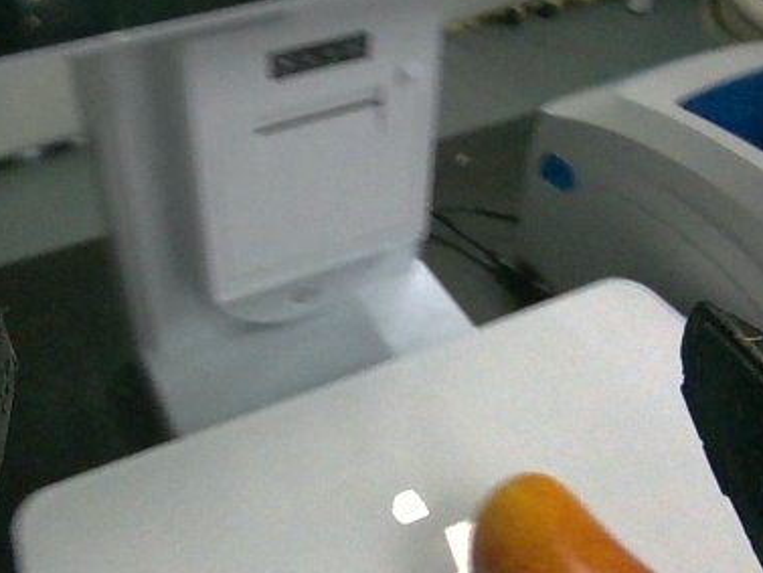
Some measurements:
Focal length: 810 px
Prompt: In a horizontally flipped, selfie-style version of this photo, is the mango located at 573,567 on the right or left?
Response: Left.

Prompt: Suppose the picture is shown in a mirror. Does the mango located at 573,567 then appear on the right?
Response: No.

